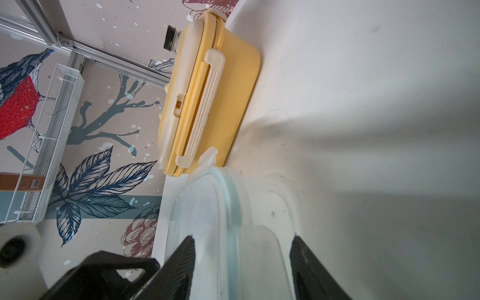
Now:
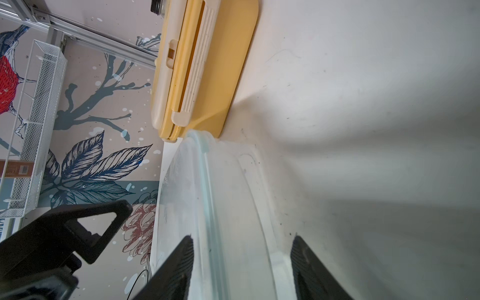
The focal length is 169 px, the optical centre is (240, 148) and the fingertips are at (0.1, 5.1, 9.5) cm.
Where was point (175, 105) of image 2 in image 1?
[179, 150]
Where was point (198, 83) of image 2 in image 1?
[201, 131]
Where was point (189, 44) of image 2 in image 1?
[195, 100]
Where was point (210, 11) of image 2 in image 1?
[215, 73]
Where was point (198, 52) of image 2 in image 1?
[202, 106]
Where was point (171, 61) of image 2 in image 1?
[178, 111]
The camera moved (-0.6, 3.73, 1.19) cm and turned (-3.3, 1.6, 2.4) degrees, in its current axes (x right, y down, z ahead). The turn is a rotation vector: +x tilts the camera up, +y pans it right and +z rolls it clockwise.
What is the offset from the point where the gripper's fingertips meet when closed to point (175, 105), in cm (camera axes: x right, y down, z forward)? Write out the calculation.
In image 1: (179, 150)
Lens distortion: small, but non-square pixels can throw off triangulation
Estimated depth ≈ 18.3 cm
Right of the camera ≈ -7.1 cm
Down from the camera ≈ -4.3 cm
From the fingertips = (right, down, depth) - fingertips = (-7.1, -4.3, 18.3) - (0.1, 5.1, 9.5) = (-7.2, -9.4, 8.8) cm
Between the fingers? no
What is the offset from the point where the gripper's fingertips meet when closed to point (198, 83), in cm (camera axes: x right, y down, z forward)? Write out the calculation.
In image 1: (201, 131)
Lens distortion: small, but non-square pixels can throw off triangulation
Estimated depth ≈ 18.1 cm
Right of the camera ≈ -4.6 cm
Down from the camera ≈ -6.5 cm
From the fingertips = (right, down, depth) - fingertips = (-4.6, -6.5, 18.1) - (0.1, 5.1, 9.5) = (-4.7, -11.6, 8.6) cm
Between the fingers? no
